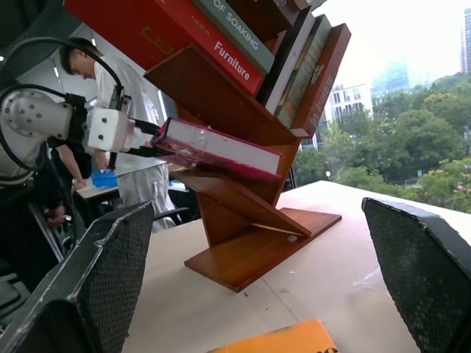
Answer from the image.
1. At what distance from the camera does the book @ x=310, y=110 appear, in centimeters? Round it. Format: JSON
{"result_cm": 43}
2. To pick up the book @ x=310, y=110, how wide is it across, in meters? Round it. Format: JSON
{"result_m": 0.03}
